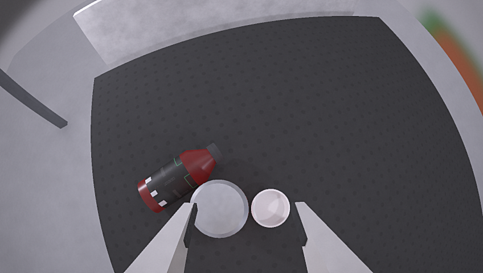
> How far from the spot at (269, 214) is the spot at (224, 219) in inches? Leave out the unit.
5.6
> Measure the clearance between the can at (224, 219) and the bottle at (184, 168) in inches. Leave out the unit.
0.9
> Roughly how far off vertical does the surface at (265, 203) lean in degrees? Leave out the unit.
90
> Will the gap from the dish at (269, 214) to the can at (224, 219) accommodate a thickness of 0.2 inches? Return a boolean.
true
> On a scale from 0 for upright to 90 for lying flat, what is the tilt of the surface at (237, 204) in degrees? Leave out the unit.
90
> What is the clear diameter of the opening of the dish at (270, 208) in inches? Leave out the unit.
2.1
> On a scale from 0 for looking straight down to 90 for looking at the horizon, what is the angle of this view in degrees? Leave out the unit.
21
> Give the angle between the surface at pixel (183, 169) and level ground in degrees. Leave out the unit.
7
